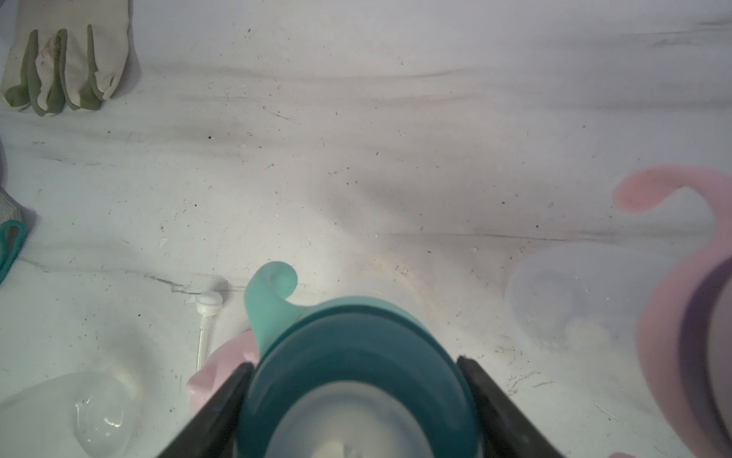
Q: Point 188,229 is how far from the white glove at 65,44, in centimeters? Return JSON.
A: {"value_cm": 23.5}
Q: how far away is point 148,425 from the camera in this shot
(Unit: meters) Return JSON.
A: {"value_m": 0.217}
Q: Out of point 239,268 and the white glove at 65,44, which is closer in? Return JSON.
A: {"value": "point 239,268"}
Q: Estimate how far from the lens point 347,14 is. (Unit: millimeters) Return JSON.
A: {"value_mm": 246}
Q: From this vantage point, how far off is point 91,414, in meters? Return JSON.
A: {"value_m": 0.219}
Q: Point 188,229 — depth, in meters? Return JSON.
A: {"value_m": 0.235}
